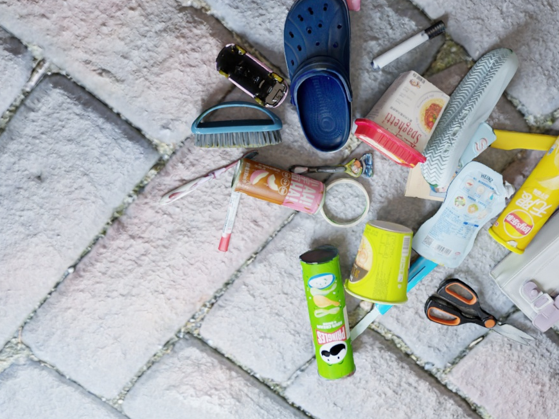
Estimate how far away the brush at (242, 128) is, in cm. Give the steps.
Edges: (191, 125), (282, 125)
Physical span across the line of sight ≈ 14.3 cm
Span in pixels = 282 − 191 = 91 px
Focal length ≈ 590 px
Depth = focal length × physical span ÷ span in pixels = 590 × 14.3 ÷ 91 = 92.7 cm
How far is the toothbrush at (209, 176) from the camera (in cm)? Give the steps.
Edges: (159, 202), (258, 152)
Physical span across the line of sight ≈ 18.2 cm
Span in pixels = √((258 − 159)² + (202 − 152)²) = 111 px
Depth = focal length × physical span ÷ span in pixels = 590 × 18.2 ÷ 111 = 96.7 cm
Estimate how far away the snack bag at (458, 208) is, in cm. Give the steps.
Edges: (494, 170), (430, 260)
Physical span across the line of sight ≈ 18.8 cm
Span in pixels = √((494 − 430)² + (260 − 170)²) = 110 px
Depth = focal length × physical span ÷ span in pixels = 590 × 18.8 ÷ 110 = 100.8 cm
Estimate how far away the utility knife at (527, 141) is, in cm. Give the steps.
Edges: (493, 132), (556, 138)
Physical span across the line of sight ≈ 10.7 cm
Span in pixels = √((556 − 493)² + (138 − 132)²) = 63 px
Depth = focal length × physical span ÷ span in pixels = 590 × 10.7 ÷ 63 = 100.2 cm
